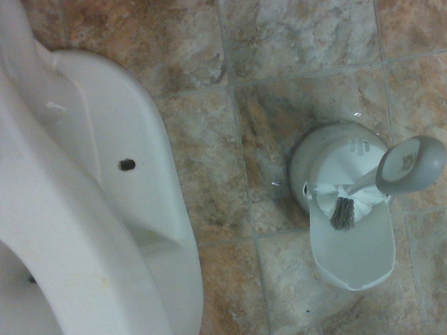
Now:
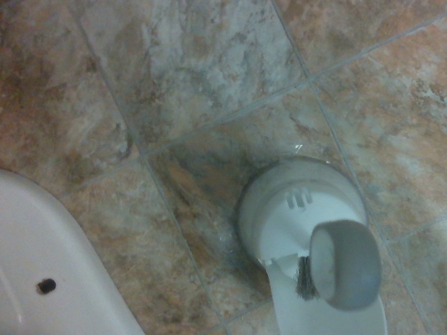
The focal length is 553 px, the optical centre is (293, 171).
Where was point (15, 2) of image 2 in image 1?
out of view
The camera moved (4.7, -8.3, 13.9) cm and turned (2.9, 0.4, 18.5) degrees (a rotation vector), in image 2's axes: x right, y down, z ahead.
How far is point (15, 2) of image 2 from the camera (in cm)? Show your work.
Same point in image 1: out of view, so can't triangulate
Estimated depth ≈ 58.1 cm
